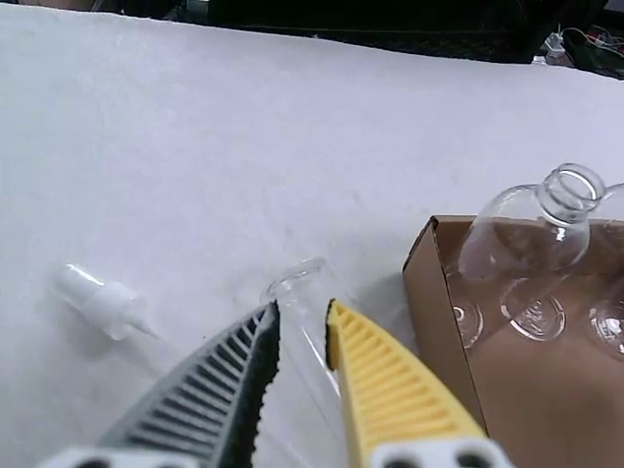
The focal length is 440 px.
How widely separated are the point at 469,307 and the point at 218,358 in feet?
0.580

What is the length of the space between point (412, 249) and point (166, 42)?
0.824 feet

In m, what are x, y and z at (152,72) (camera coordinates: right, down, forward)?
(-0.115, -0.117, 0.322)

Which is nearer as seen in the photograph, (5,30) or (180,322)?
(180,322)

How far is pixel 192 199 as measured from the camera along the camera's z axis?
26.2cm

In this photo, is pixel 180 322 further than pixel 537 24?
No

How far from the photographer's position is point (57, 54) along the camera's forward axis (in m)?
0.320

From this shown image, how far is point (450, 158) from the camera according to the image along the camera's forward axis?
311 mm

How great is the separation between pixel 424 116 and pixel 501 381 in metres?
0.197

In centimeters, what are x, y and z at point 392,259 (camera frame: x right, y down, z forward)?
(4.6, 1.5, 25.7)

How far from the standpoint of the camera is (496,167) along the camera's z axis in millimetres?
312

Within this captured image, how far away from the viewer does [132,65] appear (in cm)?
32.4

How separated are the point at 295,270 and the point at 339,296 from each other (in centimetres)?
2.7

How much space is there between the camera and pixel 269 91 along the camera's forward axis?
0.327m

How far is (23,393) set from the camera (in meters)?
0.190

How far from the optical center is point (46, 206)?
0.805 ft

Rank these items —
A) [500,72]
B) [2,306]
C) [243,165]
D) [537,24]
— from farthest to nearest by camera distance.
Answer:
[537,24], [500,72], [243,165], [2,306]

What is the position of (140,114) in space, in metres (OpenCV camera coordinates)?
(-0.114, -0.079, 0.296)

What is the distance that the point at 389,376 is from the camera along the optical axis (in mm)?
103

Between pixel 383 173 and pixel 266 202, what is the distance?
8.2cm

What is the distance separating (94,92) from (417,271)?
244 millimetres

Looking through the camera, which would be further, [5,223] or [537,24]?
[537,24]

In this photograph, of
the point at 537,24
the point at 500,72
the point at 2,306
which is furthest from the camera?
the point at 537,24
